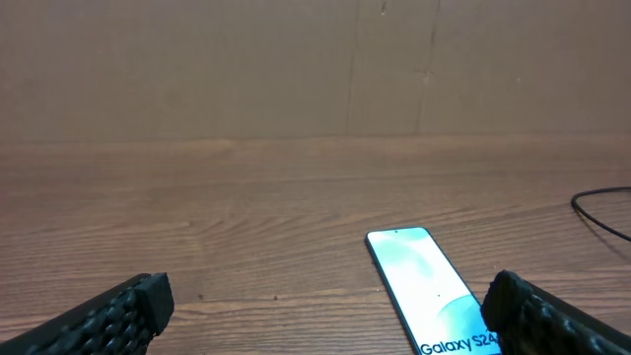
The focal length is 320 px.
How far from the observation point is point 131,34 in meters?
0.498

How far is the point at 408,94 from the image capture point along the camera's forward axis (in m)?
0.606

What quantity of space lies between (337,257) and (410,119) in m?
0.387

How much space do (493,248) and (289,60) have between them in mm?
418

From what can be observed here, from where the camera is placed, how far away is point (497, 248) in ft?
1.187

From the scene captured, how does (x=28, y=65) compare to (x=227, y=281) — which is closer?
(x=227, y=281)

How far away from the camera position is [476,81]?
0.611 m

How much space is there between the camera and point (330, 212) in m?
0.412

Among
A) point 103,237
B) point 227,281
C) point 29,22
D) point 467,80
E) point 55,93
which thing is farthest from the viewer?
point 467,80

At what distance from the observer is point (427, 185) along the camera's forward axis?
1.564 feet

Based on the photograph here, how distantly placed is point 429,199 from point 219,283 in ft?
0.966

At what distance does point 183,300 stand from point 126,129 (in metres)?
0.405

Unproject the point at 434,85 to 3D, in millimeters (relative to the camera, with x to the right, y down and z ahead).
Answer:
(223, -176, 604)

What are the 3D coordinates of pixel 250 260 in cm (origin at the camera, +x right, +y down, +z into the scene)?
(-6.8, 8.6, 33.3)

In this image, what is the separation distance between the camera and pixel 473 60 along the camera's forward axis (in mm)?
591

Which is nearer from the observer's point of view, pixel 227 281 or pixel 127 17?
pixel 227 281

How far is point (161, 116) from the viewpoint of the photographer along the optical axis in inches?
22.20

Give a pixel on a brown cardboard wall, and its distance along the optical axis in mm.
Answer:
(315,68), 561 mm
